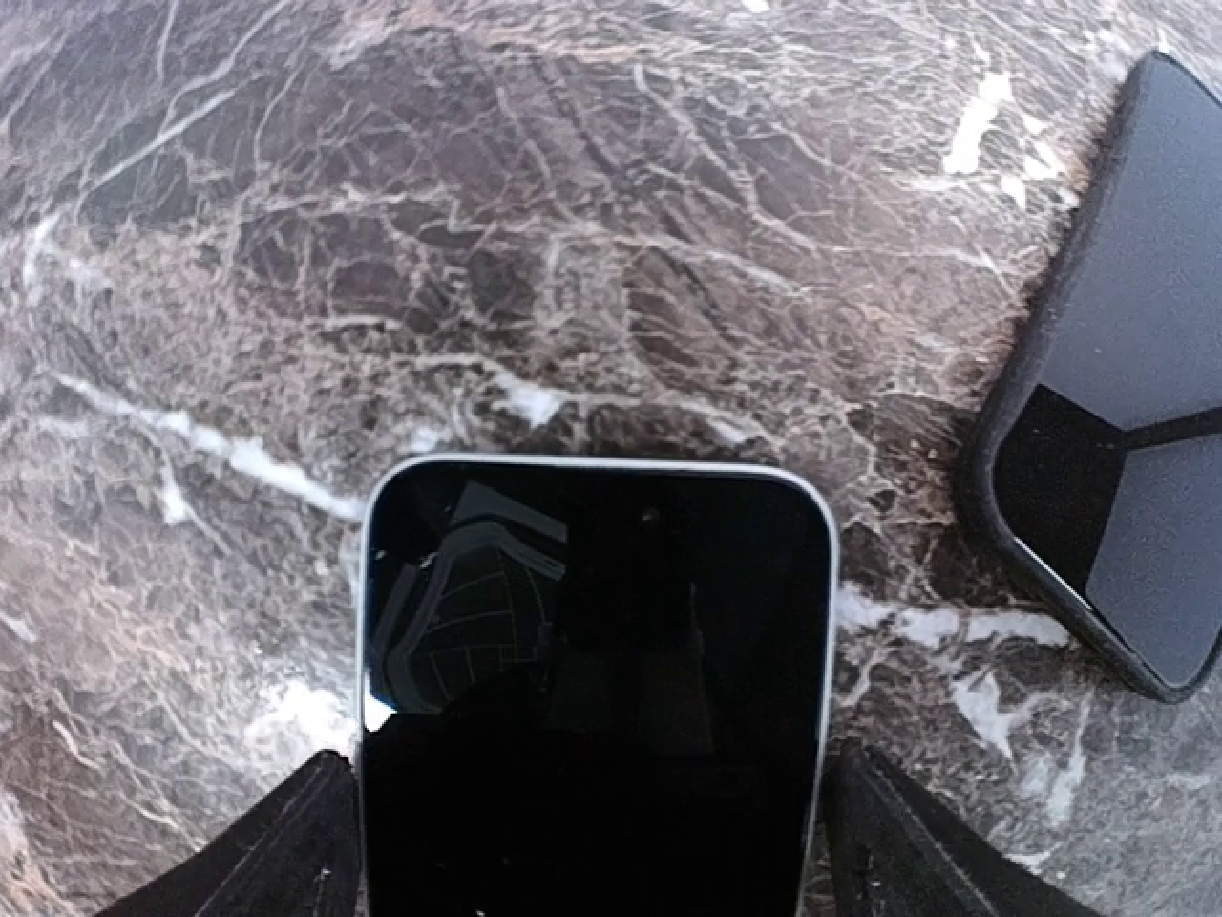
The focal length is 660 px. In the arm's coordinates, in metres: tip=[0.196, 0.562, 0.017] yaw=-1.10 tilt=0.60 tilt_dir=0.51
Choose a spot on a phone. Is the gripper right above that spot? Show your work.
Phone: pixel (596, 635)
Spot straight below the gripper: (595, 792)
Offset right in the picture ≈ 0.000 m
Offset up in the picture ≈ 0.026 m
Picture right, in the arm's axes = (cos(yaw), sin(yaw)) = (cos(-1.10), sin(-1.10)) = (0.454, -0.891)
Picture up, in the arm's axes = (-sin(yaw), cos(yaw)) = (0.891, 0.454)
Move = offset right × picture right + offset up × picture up = 0.000 × (0.454, -0.891) + 0.026 × (0.891, 0.454) = (0.023, 0.012) m
New position = tip + move = (0.196, 0.562) + (0.023, 0.012) = (0.219, 0.574) m
Length of the move = √(0.023² + 0.012²) = 0.026 m
Lined up (within 0.02 m)? 0.026 ≥ 0.02, so no
